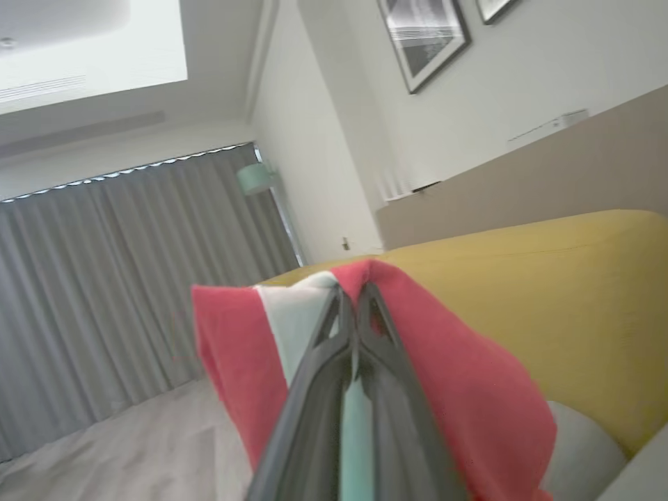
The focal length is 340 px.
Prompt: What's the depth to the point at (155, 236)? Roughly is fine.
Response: 129 inches.

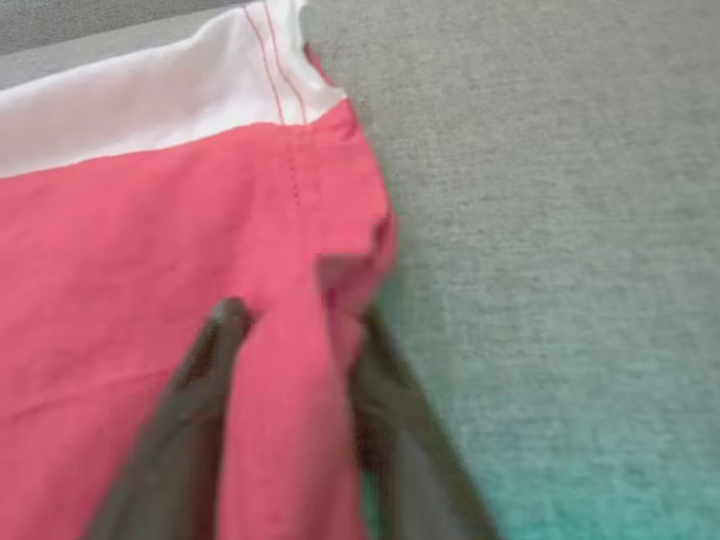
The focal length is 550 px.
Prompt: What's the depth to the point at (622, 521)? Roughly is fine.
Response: 3 inches.

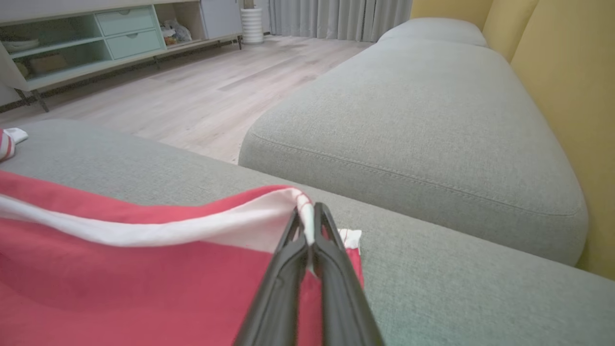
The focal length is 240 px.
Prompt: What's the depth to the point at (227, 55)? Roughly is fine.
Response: 96 inches.

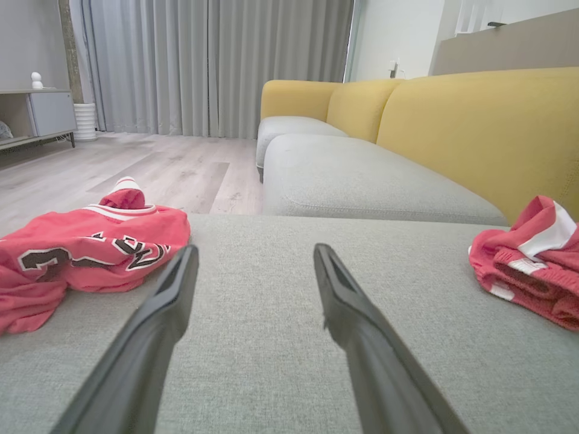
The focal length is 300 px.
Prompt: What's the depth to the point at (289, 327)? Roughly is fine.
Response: 10 inches.

